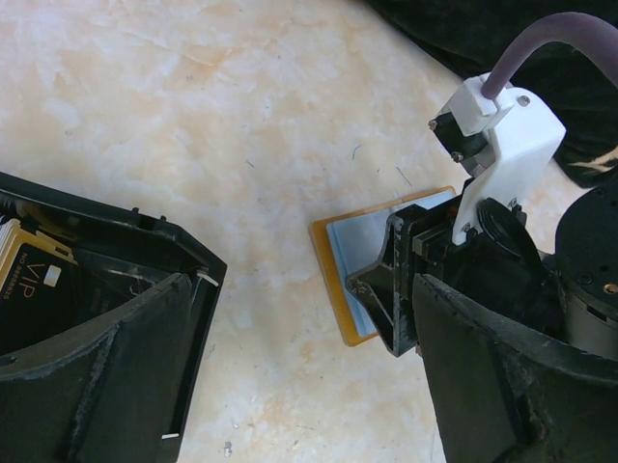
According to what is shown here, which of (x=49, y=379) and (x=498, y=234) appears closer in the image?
(x=49, y=379)

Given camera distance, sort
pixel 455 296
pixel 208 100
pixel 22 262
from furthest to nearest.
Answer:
pixel 208 100 → pixel 22 262 → pixel 455 296

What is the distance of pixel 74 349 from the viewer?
0.264ft

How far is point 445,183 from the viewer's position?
0.42m

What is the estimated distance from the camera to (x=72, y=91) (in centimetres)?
28.6

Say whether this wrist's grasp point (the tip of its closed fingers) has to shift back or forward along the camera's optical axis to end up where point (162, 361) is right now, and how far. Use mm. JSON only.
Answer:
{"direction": "back", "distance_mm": 32}

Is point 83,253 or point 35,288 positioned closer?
point 35,288

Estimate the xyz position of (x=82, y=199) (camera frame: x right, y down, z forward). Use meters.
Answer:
(-0.112, -0.016, 0.202)

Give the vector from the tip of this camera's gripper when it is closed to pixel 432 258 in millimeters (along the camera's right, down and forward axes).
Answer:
(66, -5, 67)

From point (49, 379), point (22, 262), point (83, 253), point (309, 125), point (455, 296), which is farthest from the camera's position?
point (309, 125)

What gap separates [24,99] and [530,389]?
1.063 feet

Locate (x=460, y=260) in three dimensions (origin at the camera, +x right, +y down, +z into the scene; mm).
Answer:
(79, 16, 221)

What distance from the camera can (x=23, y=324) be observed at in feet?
0.70

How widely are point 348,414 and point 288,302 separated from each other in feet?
0.32

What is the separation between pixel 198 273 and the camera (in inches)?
9.78

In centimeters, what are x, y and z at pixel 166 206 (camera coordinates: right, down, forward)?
(-10.2, -1.8, 29.5)

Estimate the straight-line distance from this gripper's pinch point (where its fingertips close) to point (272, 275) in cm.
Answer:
17.0

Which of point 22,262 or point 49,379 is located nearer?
point 49,379

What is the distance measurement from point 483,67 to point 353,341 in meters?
0.30

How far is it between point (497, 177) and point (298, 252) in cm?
17.0

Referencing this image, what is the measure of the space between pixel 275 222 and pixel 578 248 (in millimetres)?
225

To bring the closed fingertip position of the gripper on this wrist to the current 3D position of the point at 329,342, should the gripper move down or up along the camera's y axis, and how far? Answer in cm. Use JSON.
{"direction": "down", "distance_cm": 6.7}

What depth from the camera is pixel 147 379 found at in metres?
0.11

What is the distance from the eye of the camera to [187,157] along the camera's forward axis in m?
0.31

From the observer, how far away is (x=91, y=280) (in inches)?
10.24

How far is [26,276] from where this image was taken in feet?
0.71

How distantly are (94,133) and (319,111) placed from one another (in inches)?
7.33
